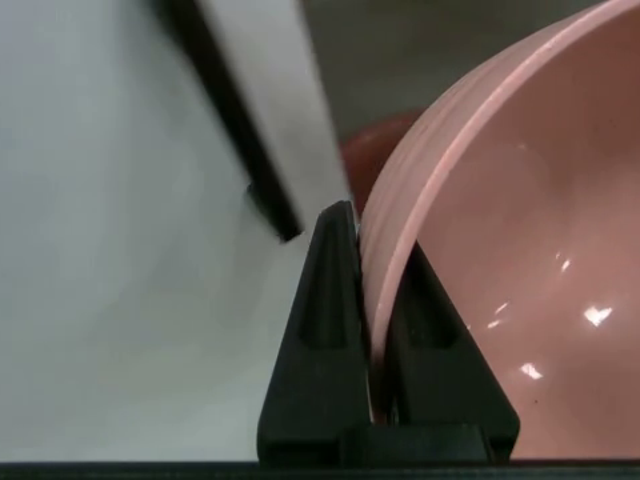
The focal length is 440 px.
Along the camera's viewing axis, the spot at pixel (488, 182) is 5.6 inches out.
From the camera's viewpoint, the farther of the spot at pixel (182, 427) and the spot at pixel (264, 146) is the spot at pixel (182, 427).
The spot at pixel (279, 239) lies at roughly 7.3 inches from the camera.
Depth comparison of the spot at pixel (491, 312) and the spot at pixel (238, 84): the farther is the spot at pixel (491, 312).
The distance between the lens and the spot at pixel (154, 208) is 5.8 inches.
